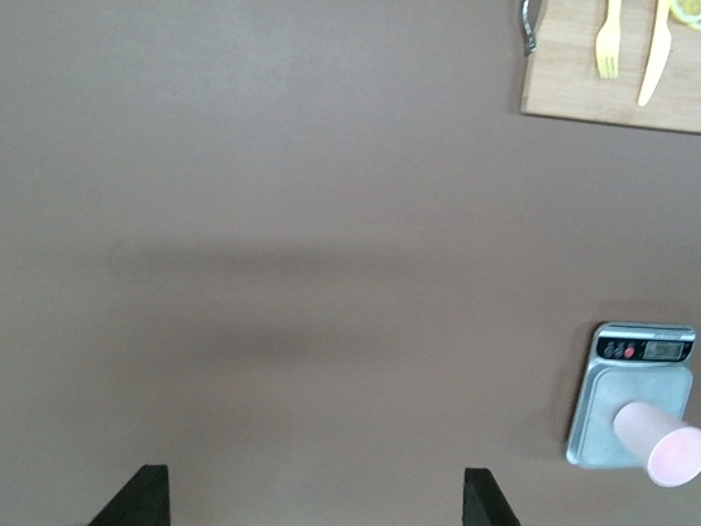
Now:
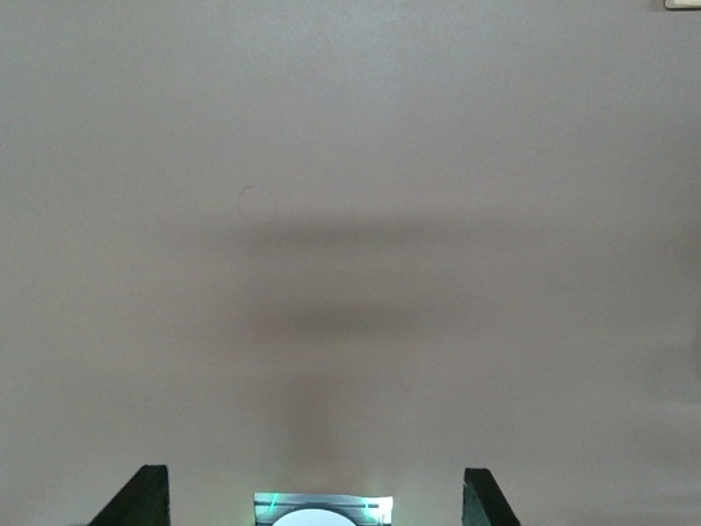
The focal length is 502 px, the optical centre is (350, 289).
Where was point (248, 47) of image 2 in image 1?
[129, 103]
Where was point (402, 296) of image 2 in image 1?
[281, 359]
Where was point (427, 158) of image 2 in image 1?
[309, 226]
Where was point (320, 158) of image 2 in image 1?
[201, 219]
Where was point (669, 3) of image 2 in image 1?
[523, 109]
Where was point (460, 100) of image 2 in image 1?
[341, 174]
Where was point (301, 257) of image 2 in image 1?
[177, 317]
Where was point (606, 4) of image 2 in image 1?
[472, 103]
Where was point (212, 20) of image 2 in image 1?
[91, 72]
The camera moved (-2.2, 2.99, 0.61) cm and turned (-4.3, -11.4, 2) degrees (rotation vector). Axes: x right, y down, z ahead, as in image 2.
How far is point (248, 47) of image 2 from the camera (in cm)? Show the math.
In image 1: (129, 103)
Lens distortion: small
With the camera's turn undone = (129, 103) rotated by (4.3, 11.4, -2) degrees = (229, 79)
Parallax in y = 79 - 47 = 32 px
Pixels from centre = 79 - 289 = -210 px
Depth = (focal length * move down - pixels from centre * move ahead) / parallax = (502 * 2.99 - (-210) * 0.61) / 32 = (1500.98 - (-128.1)) / 32 = 1629.08 / 32 = 50.9 cm
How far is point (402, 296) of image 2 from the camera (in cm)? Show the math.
In image 1: (281, 359)
Lens distortion: small
With the camera's turn undone = (281, 359) rotated by (4.3, 11.4, -2) degrees = (383, 321)
Parallax in y = 321 - 296 = 25 px
Pixels from centre = 321 - 289 = 32 px
Depth = (focal length * move down - pixels from centre * move ahead) / parallax = (502 * 2.99 - 32 * 0.61) / 25 = (1500.98 - 19.52) / 25 = 1481.46 / 25 = 59.3 cm
